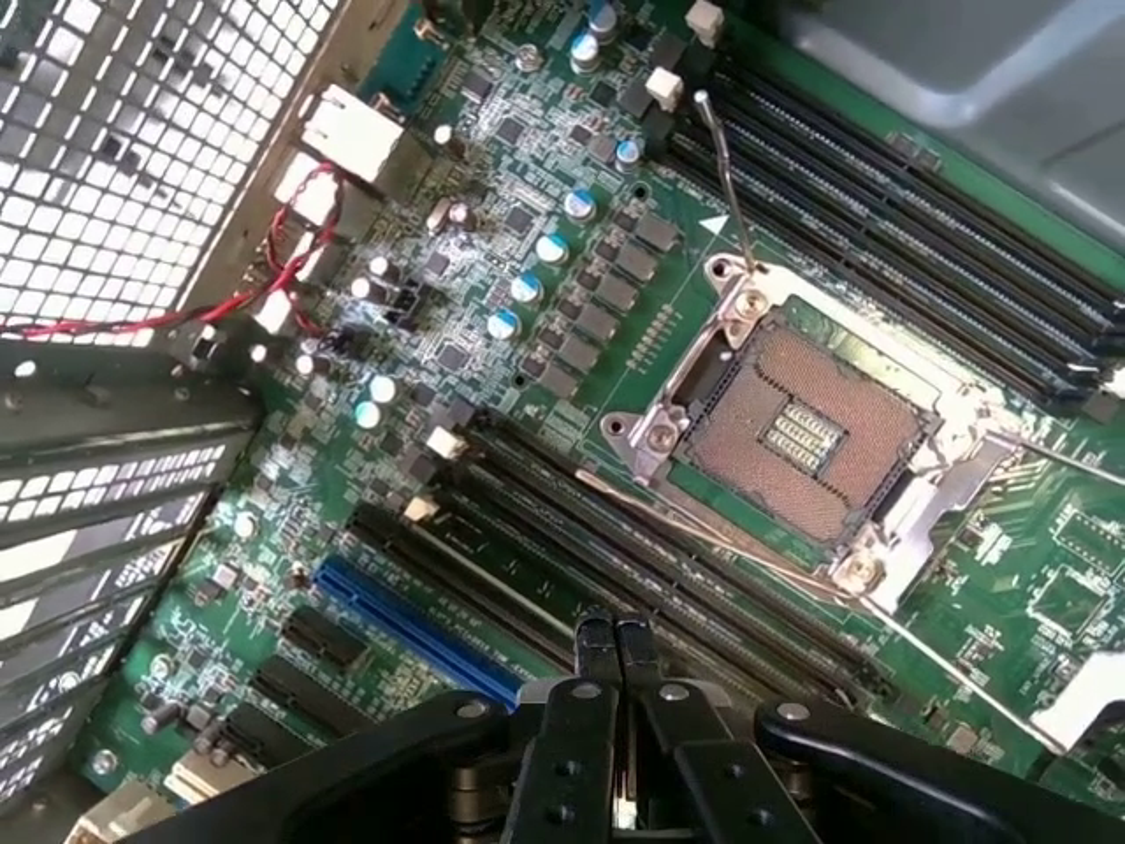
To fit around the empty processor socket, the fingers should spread 5.8 centimeters.
